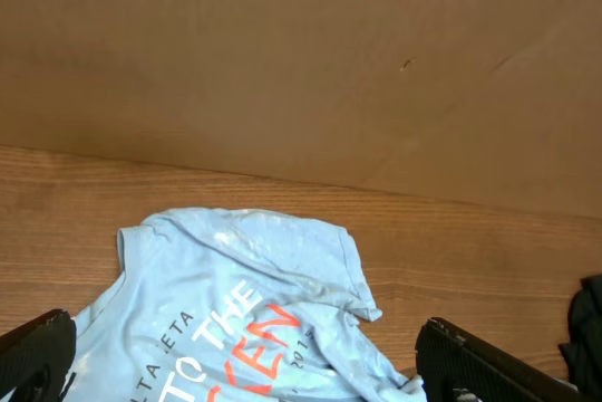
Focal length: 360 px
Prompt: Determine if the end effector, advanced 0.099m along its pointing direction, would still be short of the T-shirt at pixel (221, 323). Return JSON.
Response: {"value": true}

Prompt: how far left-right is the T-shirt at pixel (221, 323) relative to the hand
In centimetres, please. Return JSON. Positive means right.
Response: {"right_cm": -3.2}

